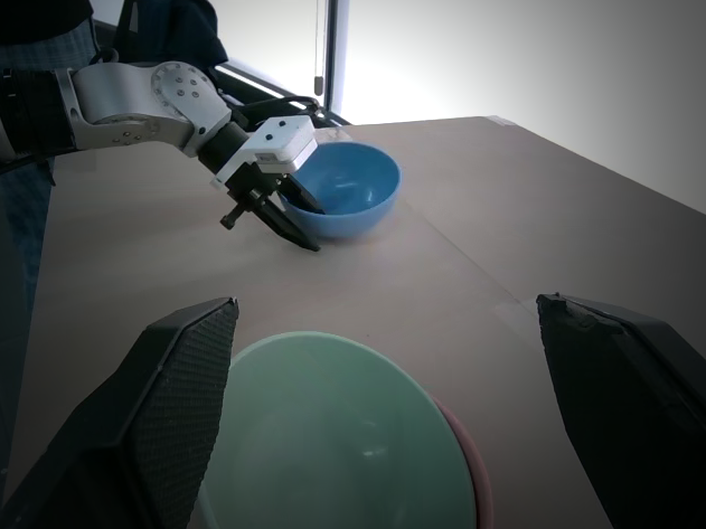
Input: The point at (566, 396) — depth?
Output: About 0.089 m.
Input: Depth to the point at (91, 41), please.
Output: Roughly 0.812 m from the viewpoint.
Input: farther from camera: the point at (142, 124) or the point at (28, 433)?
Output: The point at (142, 124) is farther.
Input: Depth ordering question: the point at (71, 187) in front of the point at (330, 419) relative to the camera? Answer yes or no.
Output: No
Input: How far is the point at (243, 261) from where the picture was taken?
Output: 0.411 m or so.
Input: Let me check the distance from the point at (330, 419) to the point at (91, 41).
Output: The distance is about 0.895 m.
